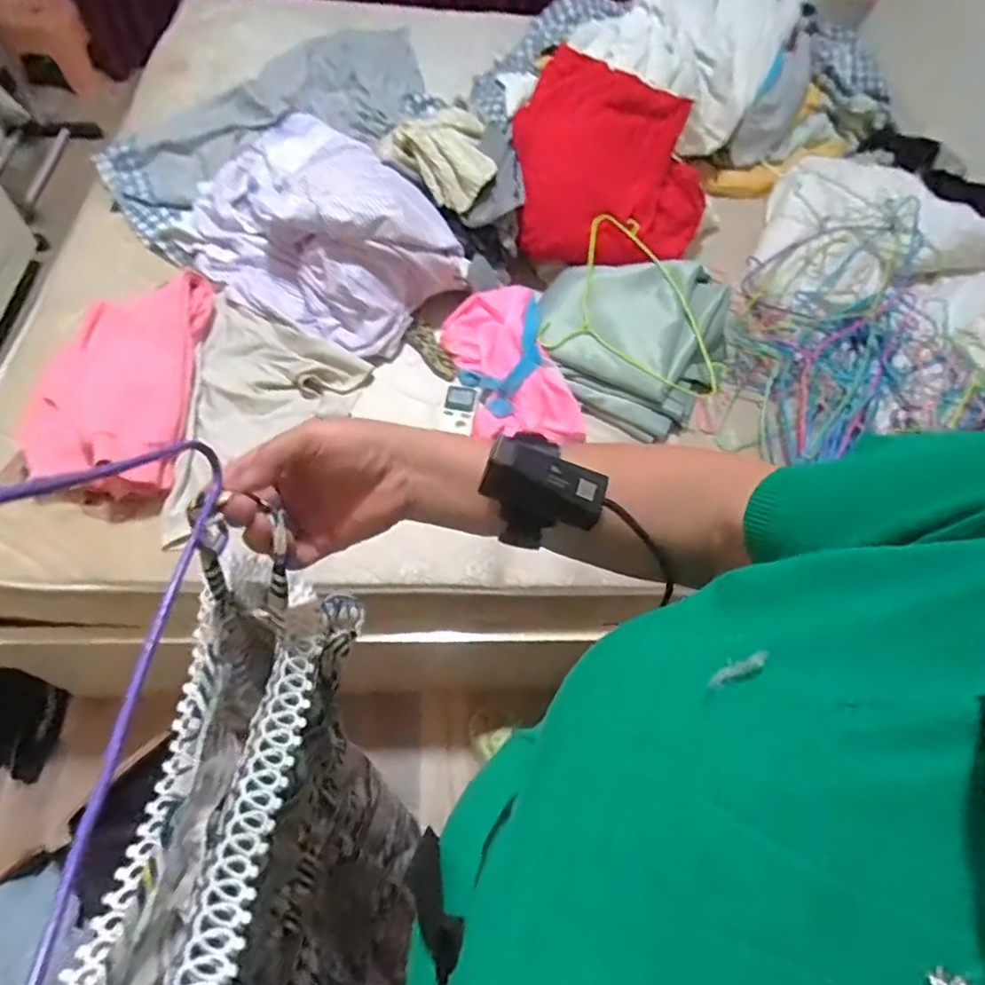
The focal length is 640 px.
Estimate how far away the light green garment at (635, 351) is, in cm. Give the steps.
Edges: (539, 341), (725, 341)
Real size ≈ 34.2 cm
Size in pixels = 725 - 539 = 186 px
Distance from the camera = focal length * real size / size in pixels = 640 * 34.2 / 186 = 117.7 cm
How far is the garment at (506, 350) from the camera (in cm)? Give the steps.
Edges: (503, 286), (557, 443)
Real size ≈ 29.7 cm
Size in pixels = sqrt((557 - 503)^2 + (443 - 286)^2) = 166 px
Distance from the camera = focal length * real size / size in pixels = 640 * 29.7 / 166 = 114.5 cm
